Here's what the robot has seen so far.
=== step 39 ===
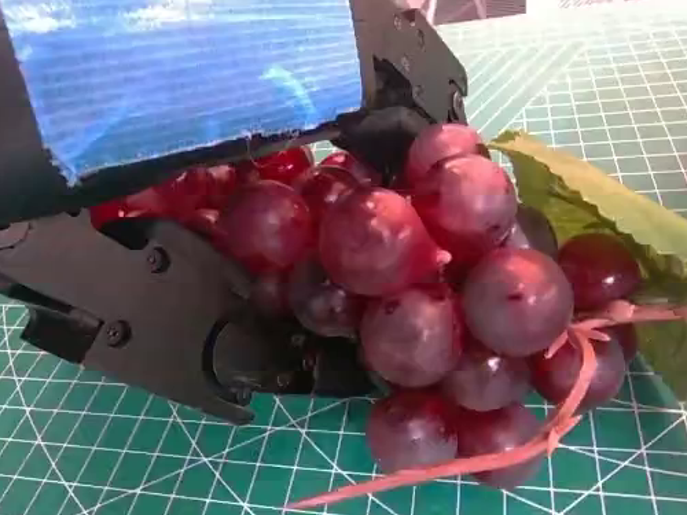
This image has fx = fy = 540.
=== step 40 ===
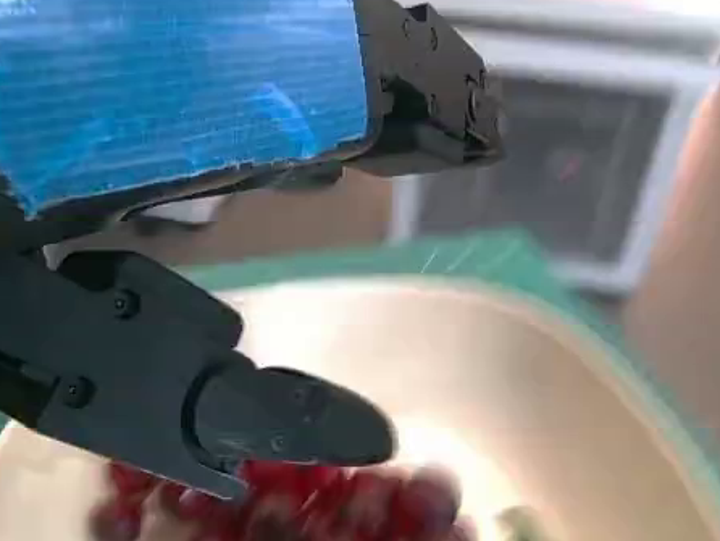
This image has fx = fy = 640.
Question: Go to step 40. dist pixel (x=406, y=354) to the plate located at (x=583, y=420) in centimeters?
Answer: 8.2 centimeters

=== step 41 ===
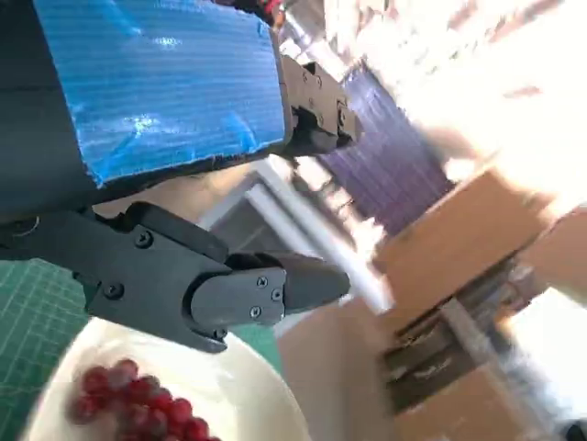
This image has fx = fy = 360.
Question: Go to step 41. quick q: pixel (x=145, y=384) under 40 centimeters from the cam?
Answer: yes

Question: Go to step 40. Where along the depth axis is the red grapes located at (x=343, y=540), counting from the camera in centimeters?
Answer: 20.8 centimeters

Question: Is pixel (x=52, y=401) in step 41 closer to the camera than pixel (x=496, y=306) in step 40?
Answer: yes

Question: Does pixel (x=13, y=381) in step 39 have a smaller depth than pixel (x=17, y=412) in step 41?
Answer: yes

